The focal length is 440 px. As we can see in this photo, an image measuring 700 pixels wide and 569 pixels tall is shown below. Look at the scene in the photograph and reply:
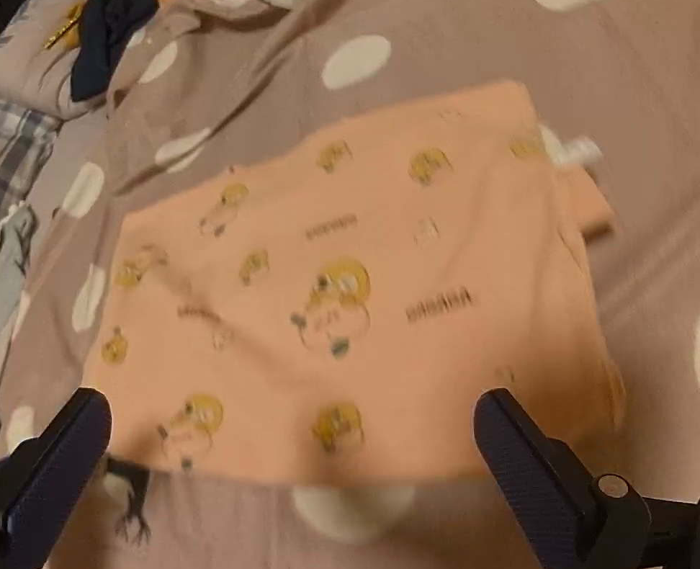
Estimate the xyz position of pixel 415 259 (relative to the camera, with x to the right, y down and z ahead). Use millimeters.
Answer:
(30, -11, 203)

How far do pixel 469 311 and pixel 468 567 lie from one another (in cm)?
10.6

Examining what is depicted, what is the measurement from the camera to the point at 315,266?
0.228 m

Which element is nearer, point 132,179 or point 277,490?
point 277,490

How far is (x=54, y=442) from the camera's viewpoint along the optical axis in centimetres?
7.4

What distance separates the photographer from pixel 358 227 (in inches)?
8.92

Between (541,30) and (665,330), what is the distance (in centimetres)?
21.7

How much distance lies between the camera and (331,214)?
0.787 ft

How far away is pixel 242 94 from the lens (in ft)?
1.232

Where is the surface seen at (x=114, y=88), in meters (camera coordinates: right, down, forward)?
(-0.298, -0.253, 0.475)

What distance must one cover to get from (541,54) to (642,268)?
0.162 m

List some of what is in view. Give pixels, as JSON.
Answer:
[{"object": "bedspread", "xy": [657, 24]}]

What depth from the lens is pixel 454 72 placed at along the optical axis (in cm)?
27.4

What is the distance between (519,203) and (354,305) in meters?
0.088

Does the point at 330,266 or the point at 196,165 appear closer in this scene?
the point at 330,266

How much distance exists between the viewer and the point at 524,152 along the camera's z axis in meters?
0.201

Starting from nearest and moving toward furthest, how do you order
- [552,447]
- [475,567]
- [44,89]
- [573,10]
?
1. [552,447]
2. [475,567]
3. [573,10]
4. [44,89]

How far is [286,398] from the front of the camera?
21.1 cm
